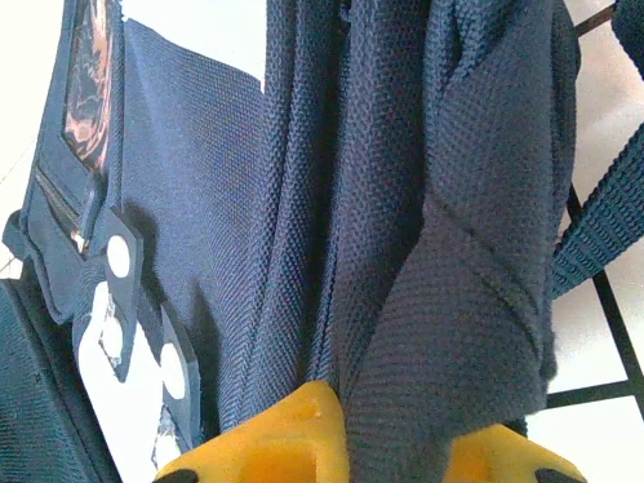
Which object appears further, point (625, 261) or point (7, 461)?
point (7, 461)

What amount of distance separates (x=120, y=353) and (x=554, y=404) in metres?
0.147

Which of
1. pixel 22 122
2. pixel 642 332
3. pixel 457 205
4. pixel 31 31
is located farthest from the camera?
pixel 22 122

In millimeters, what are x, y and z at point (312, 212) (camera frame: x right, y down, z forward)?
(-2, -6, 97)

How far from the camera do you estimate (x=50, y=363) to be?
0.247m

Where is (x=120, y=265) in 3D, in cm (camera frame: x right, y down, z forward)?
(-6.9, 0.8, 17.9)

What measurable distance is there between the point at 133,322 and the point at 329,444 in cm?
12.5

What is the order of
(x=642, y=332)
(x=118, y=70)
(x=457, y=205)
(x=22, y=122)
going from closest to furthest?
(x=457, y=205), (x=642, y=332), (x=118, y=70), (x=22, y=122)

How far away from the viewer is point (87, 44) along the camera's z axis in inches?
8.88

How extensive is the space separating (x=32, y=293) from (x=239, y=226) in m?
0.210

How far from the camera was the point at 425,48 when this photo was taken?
0.250ft

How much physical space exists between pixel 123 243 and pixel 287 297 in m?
0.098

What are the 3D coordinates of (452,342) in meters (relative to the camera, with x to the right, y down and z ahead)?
(0.016, 0.012, 0.062)

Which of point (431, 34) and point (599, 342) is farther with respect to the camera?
point (599, 342)

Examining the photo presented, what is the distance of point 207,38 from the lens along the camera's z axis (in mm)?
121

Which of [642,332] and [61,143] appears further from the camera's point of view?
[61,143]

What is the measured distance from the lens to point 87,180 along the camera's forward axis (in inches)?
8.83

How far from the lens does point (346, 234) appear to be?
8.2 cm

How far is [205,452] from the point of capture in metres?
0.070

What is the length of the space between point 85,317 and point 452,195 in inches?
7.69

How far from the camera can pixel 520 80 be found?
67mm

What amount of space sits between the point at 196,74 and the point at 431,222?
83 millimetres

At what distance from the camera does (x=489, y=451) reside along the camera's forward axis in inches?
2.60
